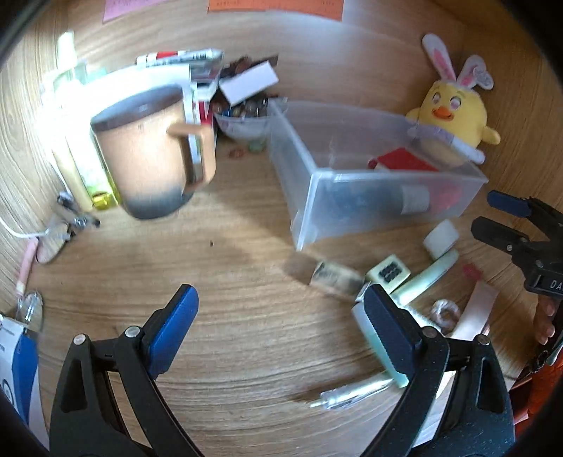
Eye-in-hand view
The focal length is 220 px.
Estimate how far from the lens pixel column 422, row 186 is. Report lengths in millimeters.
159
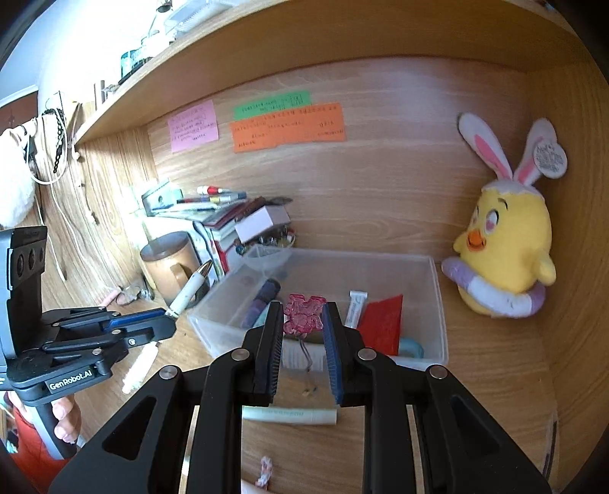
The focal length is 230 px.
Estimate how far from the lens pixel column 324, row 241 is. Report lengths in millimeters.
435
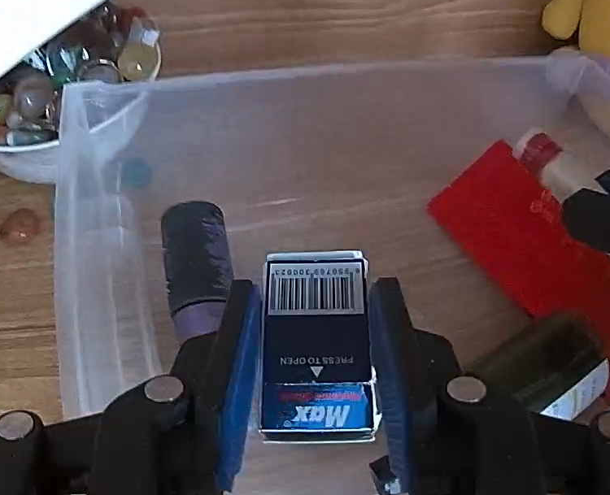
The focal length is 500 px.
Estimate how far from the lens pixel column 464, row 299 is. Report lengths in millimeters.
214
